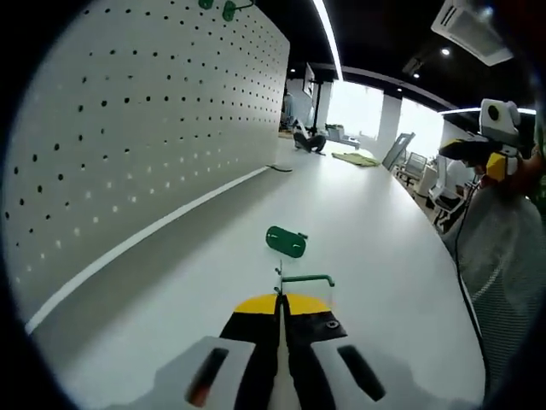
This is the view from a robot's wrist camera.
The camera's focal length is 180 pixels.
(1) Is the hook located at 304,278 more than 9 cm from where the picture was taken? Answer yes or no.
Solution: yes
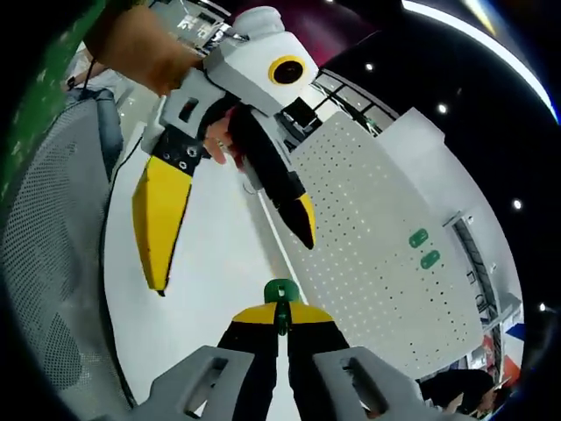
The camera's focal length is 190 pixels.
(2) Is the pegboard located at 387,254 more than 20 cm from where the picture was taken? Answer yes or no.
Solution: yes
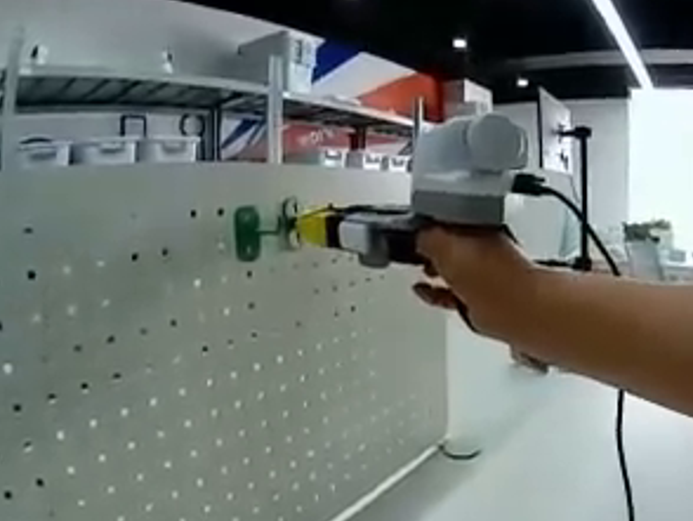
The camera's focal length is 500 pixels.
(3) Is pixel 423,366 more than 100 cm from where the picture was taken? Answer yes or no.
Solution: no
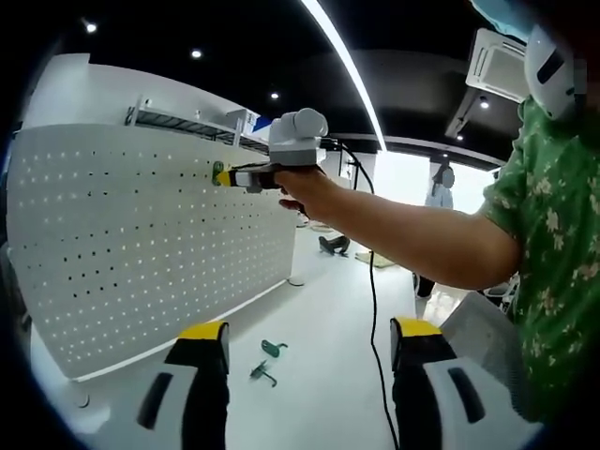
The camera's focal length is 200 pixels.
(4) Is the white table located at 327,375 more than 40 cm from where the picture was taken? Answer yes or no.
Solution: no
